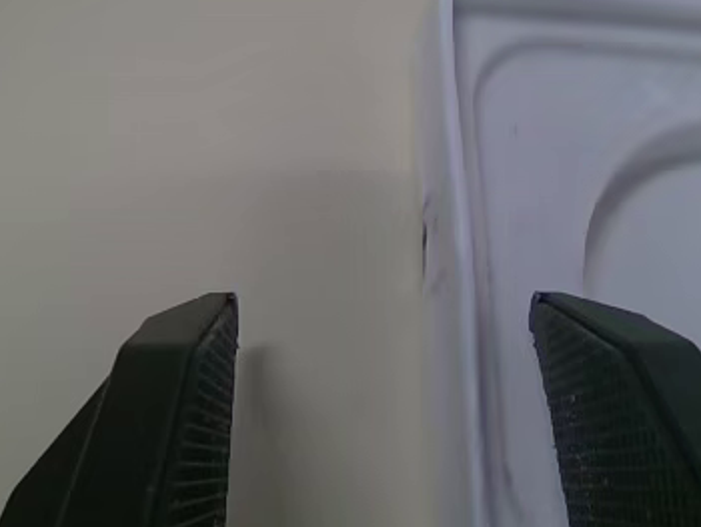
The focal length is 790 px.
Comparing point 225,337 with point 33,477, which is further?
point 225,337

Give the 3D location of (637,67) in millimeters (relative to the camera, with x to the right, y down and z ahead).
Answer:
(44, -30, 123)

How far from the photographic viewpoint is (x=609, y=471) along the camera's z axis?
7.8 cm

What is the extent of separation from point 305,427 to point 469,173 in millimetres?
42

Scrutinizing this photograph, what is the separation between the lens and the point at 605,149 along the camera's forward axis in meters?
0.12

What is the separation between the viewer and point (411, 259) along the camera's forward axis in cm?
11.4

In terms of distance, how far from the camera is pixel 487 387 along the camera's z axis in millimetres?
103

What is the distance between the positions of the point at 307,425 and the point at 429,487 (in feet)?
0.06

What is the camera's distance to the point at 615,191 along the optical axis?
120mm

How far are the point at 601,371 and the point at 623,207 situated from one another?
4.8cm

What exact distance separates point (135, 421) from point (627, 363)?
0.148 ft

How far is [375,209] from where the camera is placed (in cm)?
11.5

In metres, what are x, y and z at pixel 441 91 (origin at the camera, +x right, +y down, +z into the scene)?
(0.013, -0.025, 0.115)

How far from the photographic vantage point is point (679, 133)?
0.12 meters

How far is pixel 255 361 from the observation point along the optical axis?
10.8 centimetres

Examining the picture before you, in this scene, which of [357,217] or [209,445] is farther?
[357,217]

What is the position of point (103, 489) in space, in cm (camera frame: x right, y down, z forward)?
(-2.0, 1.8, 6.2)

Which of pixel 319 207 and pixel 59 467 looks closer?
pixel 59 467

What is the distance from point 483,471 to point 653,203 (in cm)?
5.1

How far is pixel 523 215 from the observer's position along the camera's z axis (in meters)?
0.11
